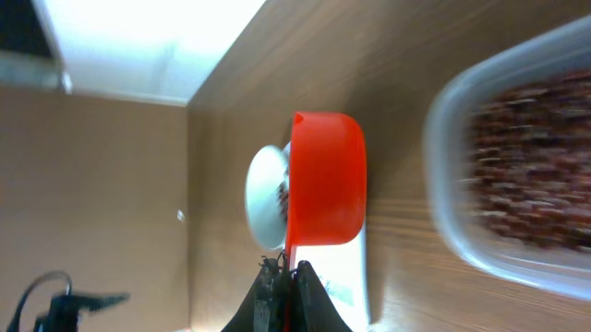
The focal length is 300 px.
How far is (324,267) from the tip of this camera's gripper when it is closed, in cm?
28.3

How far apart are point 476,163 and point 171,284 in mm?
1093

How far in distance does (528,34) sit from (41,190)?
114.9 centimetres

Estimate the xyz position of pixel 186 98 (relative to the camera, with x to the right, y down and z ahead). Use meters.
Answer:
(-0.379, -0.239, 1.061)

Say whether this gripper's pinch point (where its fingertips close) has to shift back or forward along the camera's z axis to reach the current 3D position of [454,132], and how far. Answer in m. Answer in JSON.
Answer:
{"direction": "forward", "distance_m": 0.088}

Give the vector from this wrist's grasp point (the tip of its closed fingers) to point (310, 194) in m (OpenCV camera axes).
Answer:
(0.006, -0.026, 0.003)

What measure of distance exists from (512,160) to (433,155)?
0.04 meters

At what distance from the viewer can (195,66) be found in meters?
0.83

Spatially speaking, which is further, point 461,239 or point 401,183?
point 401,183

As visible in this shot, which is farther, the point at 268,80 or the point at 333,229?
the point at 268,80

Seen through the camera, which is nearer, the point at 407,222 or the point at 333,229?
the point at 333,229

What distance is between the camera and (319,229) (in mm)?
98

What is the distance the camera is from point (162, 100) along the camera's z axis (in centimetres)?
107.6

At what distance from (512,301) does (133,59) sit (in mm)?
892

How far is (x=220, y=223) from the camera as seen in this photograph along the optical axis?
761 millimetres

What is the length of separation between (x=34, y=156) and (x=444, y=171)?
43.76 inches

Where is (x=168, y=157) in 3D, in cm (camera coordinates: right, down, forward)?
(-44.5, -3.0, 107.0)

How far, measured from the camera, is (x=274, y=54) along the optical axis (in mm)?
533

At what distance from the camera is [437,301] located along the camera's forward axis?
258 mm

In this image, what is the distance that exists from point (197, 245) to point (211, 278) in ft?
0.55

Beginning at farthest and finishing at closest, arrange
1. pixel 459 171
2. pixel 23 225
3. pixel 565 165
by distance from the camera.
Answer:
1. pixel 23 225
2. pixel 459 171
3. pixel 565 165

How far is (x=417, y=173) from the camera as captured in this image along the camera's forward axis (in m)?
0.28

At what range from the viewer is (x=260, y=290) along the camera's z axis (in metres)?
0.07

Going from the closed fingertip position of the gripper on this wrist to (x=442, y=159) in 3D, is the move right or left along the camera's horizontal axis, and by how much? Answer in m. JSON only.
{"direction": "right", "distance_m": 0.091}

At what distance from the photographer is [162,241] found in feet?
3.40

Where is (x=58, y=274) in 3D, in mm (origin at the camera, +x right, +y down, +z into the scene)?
(-702, 326, 888)

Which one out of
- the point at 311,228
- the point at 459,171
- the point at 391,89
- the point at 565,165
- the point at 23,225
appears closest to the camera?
the point at 311,228
